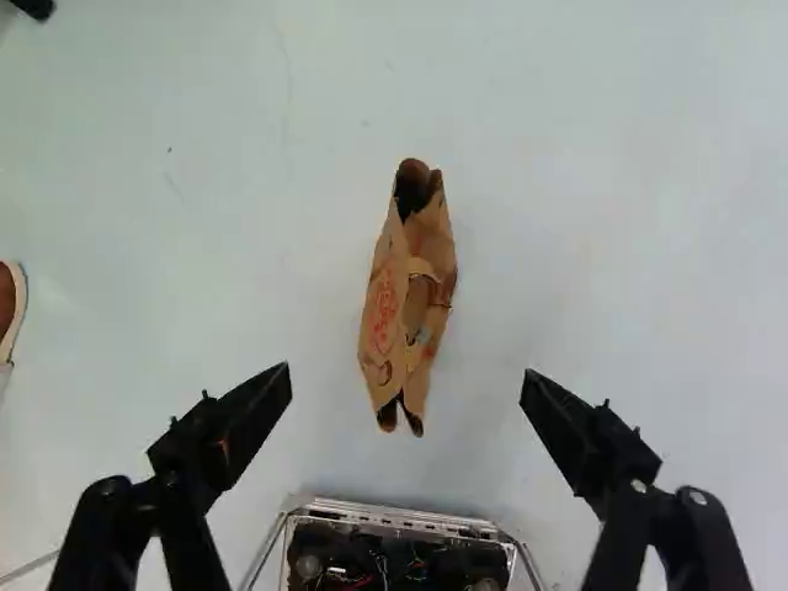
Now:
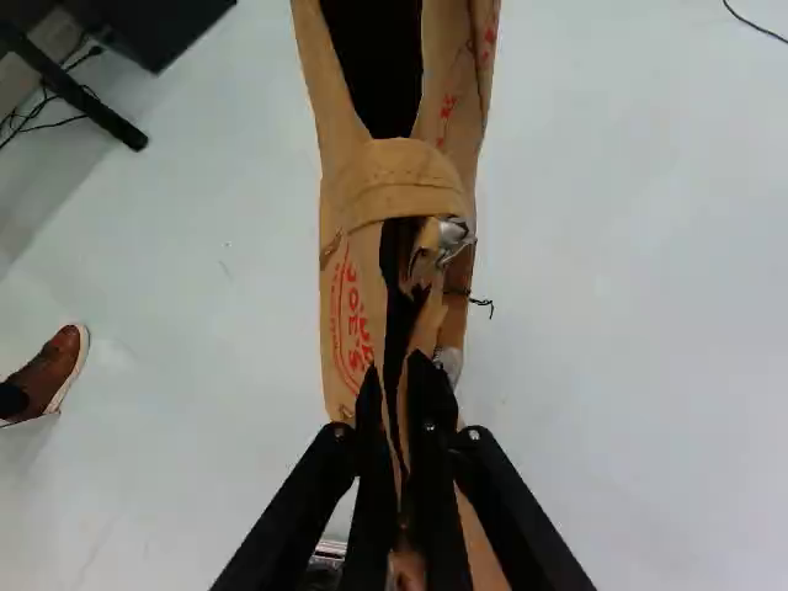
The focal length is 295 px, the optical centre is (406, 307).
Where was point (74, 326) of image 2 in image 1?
[5, 265]
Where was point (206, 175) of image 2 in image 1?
[129, 46]
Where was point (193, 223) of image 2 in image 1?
[121, 119]
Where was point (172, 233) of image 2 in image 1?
[96, 134]
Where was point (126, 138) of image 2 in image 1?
[27, 5]
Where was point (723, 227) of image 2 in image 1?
out of view
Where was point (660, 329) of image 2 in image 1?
[730, 267]
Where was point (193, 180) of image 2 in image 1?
[114, 55]
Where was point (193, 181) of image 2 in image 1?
[114, 57]
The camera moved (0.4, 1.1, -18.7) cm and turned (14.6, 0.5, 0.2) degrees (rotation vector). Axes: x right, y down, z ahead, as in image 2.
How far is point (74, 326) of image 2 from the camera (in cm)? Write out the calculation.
Same point in image 1: (5, 265)
Lens distortion: too large to triangulate
Estimated depth ~ 83.2 cm
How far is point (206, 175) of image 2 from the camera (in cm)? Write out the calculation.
Same point in image 1: (129, 46)
Lens distortion: too large to triangulate
Estimated depth ~ 97.8 cm
